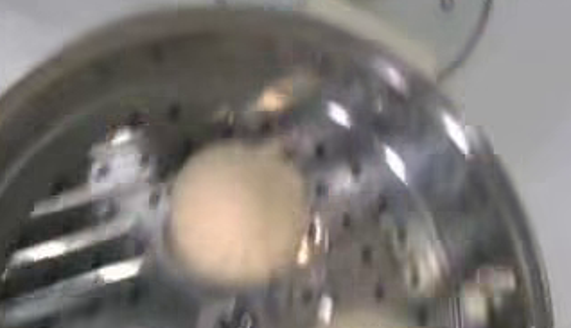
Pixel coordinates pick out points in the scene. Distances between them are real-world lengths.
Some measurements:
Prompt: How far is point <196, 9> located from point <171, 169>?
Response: 0.087 metres

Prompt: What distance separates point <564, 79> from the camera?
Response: 0.617 metres

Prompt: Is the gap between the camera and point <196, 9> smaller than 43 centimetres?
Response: Yes

